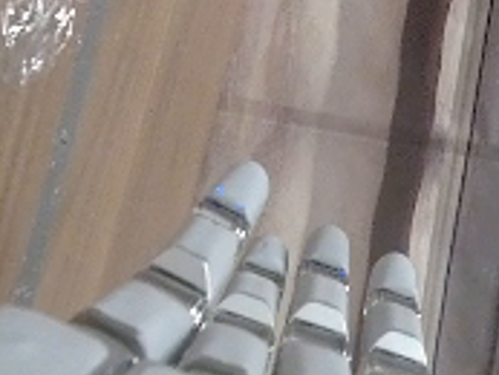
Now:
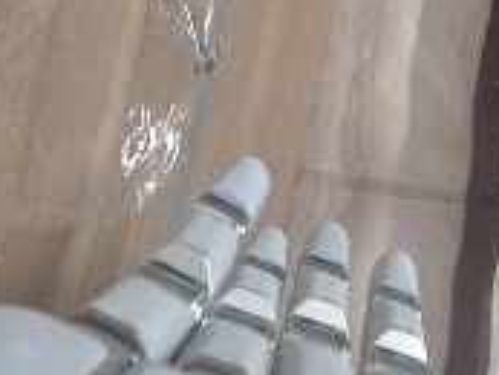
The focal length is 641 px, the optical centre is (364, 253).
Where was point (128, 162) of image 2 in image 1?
[10, 31]
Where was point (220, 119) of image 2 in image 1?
[126, 16]
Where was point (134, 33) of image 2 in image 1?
out of view
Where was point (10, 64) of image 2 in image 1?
out of view
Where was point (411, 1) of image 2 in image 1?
out of view
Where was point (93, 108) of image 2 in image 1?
out of view
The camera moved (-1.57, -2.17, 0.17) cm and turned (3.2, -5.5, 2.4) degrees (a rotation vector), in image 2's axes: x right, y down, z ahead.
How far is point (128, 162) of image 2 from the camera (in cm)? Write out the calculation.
Match in image 1: (10, 31)
Lens distortion: small, but non-square pixels can throw off triangulation
Depth by eye ≈ 22.8 cm
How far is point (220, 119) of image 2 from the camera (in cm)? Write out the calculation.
Match in image 1: (126, 16)
Lens distortion: small, but non-square pixels can throw off triangulation
Depth by eye ≈ 32.2 cm
